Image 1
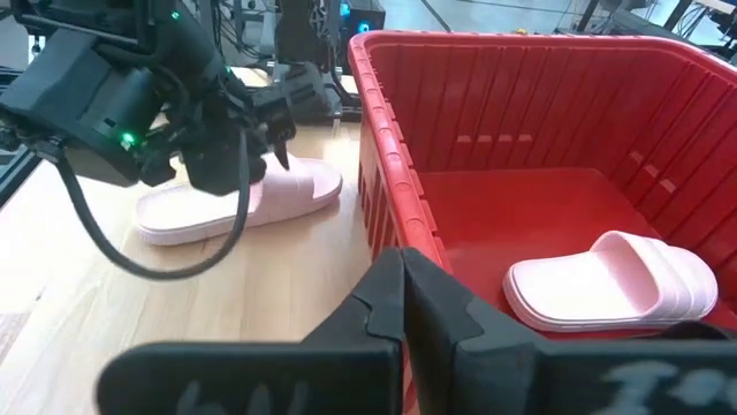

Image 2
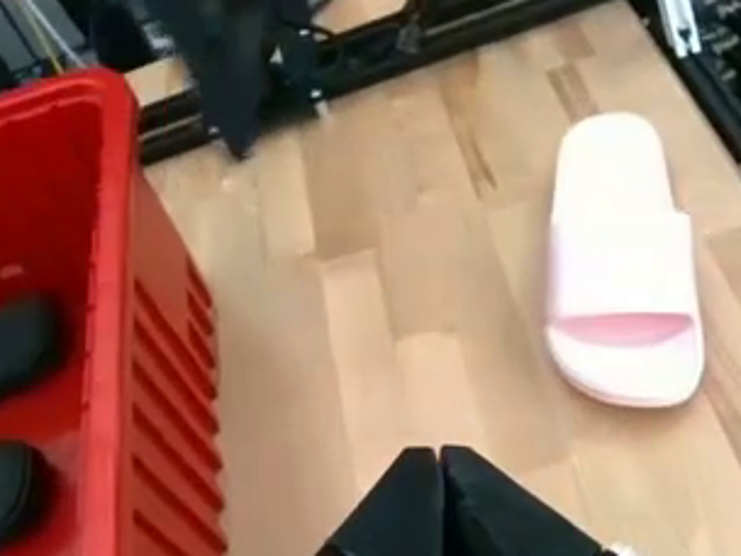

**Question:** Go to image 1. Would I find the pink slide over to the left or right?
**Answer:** right

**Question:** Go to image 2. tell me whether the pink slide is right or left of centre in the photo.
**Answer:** right

